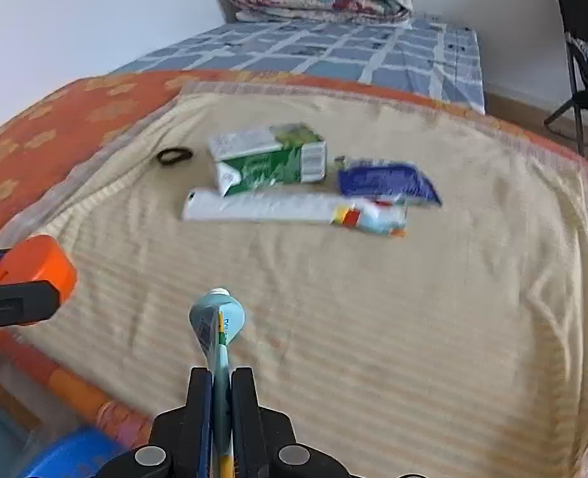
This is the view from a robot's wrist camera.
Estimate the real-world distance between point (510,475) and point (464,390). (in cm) About 6.6 centimetres.
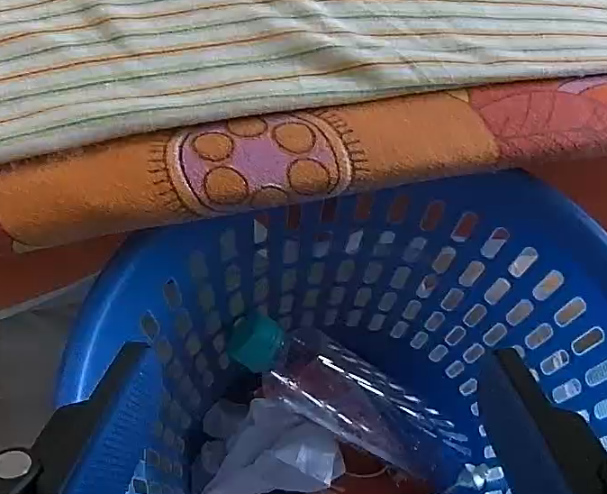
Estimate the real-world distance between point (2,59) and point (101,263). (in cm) About 8.2 centimetres.
